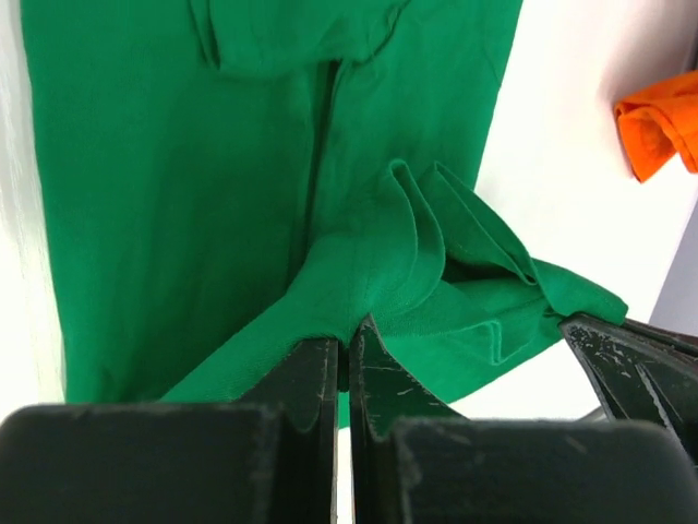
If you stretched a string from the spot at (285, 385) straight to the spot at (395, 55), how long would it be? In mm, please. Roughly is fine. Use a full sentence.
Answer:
Going straight from the spot at (285, 385) to the spot at (395, 55) covers 174 mm.
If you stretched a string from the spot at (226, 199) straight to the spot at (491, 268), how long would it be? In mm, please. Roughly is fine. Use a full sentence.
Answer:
Going straight from the spot at (226, 199) to the spot at (491, 268) covers 125 mm.
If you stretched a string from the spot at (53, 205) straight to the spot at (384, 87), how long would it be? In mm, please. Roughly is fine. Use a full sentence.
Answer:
Going straight from the spot at (53, 205) to the spot at (384, 87) covers 145 mm.
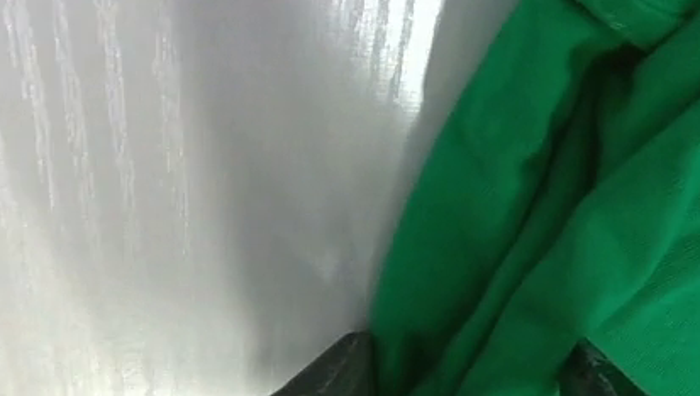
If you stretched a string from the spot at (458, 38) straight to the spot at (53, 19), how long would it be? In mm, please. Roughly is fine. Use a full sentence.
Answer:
Going straight from the spot at (458, 38) to the spot at (53, 19) covers 59 mm.
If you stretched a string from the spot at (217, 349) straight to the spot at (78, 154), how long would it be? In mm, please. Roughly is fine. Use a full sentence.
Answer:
Going straight from the spot at (217, 349) to the spot at (78, 154) covers 45 mm.
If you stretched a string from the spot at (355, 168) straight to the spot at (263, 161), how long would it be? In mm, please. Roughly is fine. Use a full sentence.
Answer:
Going straight from the spot at (355, 168) to the spot at (263, 161) covers 16 mm.
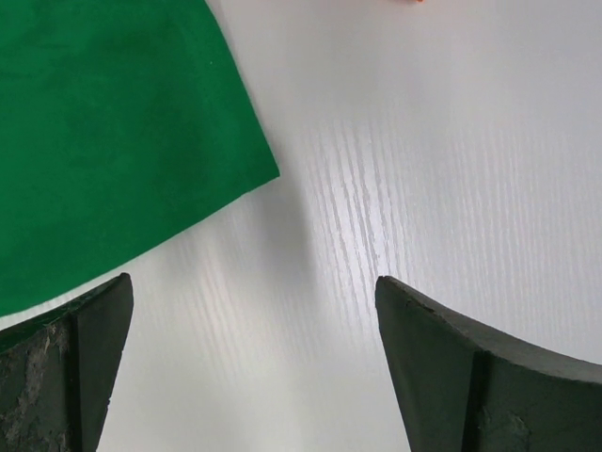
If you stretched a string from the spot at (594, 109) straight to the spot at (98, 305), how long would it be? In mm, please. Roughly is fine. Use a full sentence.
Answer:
Going straight from the spot at (594, 109) to the spot at (98, 305) covers 256 mm.
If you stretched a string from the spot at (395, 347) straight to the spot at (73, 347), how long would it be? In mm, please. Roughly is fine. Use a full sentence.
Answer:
Going straight from the spot at (395, 347) to the spot at (73, 347) covers 93 mm.
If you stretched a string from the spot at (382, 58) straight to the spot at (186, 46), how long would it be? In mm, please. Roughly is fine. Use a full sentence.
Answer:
Going straight from the spot at (382, 58) to the spot at (186, 46) covers 100 mm.
